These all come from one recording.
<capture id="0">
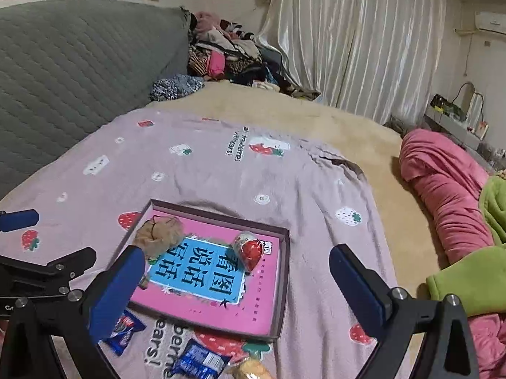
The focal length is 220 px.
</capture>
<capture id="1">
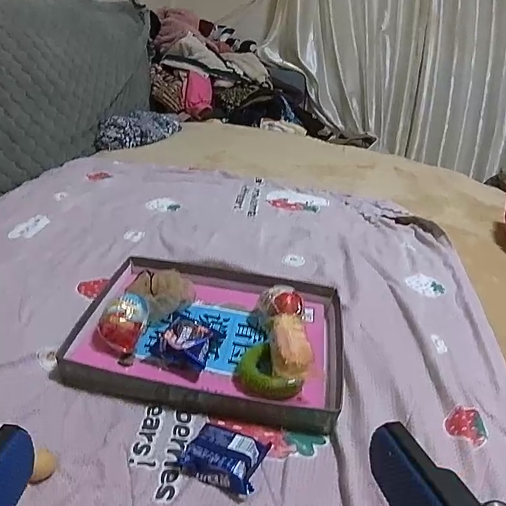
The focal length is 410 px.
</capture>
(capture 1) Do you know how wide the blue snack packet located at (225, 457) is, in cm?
Best guess: 6.3 centimeters.

